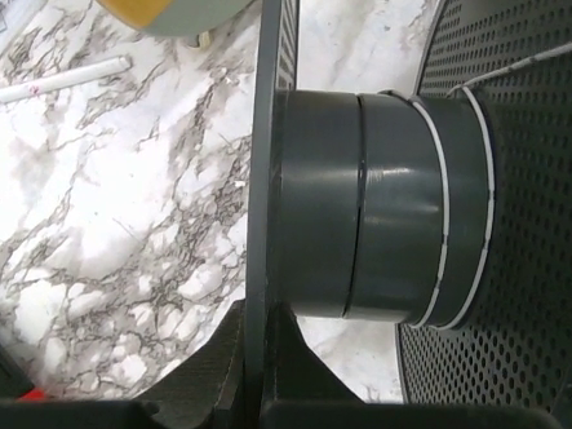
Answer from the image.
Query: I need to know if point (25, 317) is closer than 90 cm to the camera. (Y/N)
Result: Y
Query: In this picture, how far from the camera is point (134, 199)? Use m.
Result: 0.421 m
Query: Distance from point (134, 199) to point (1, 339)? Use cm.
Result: 16.8 cm
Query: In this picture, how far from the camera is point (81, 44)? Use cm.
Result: 44.7 cm
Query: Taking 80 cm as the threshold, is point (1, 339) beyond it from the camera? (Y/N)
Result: N
